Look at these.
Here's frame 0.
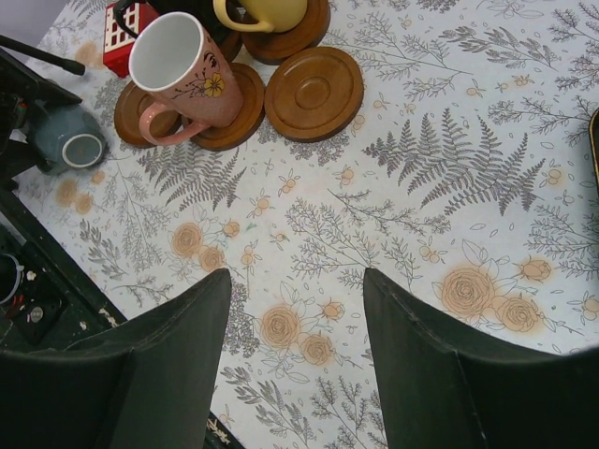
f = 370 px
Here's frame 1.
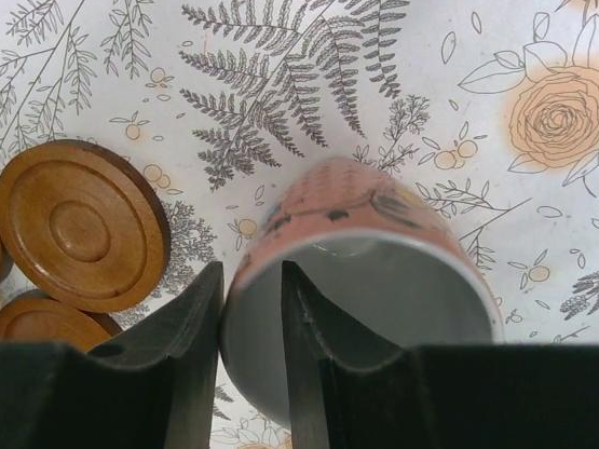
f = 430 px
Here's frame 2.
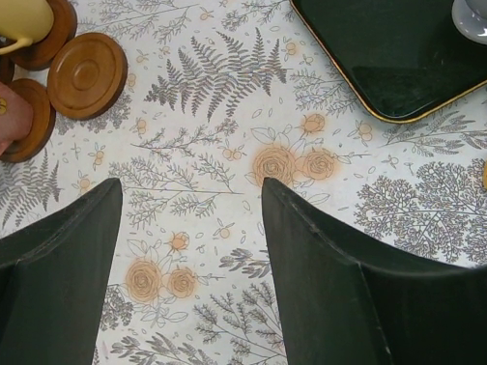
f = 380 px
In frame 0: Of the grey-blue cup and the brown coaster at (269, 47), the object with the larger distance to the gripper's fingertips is the grey-blue cup.
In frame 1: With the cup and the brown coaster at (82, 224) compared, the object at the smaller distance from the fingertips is the cup.
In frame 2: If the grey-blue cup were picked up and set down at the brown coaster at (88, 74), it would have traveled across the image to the left.
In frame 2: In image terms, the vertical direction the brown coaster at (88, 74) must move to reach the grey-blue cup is up.
